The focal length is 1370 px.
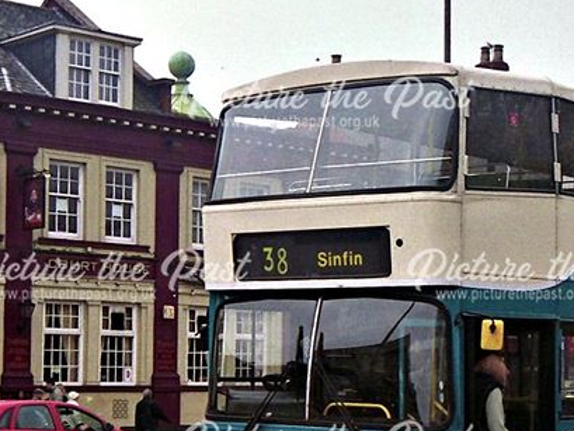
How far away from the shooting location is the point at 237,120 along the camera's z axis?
1212 cm

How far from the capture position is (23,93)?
119 ft

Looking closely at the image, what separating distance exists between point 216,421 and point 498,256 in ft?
8.99

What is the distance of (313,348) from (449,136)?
6.59ft

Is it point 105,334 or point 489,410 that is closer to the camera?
point 489,410

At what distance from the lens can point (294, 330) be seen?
11059mm

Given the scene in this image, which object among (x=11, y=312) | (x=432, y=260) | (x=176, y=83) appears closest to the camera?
(x=432, y=260)

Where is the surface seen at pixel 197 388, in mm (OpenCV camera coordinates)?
(-2571, 4944, 39076)

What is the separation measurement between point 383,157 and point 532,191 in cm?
136

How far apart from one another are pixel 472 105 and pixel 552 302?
186 centimetres

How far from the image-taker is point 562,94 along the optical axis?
469 inches

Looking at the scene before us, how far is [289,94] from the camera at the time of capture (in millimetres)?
11789

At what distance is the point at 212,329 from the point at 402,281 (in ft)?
6.32

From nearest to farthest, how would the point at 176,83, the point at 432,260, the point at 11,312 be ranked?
the point at 432,260
the point at 11,312
the point at 176,83

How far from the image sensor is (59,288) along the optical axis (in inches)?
1443

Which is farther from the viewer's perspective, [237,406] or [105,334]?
[105,334]

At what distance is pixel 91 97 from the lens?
38.3 m

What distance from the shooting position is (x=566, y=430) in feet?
38.2

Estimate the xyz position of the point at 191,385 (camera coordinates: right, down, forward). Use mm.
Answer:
(-2738, 4875, 39178)

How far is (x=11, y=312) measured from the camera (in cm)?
3570

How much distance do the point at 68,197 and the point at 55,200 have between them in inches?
15.0

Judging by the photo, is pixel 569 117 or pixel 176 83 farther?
pixel 176 83

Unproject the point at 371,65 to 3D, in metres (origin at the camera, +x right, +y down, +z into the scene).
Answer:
(0.70, -1.24, 11.35)
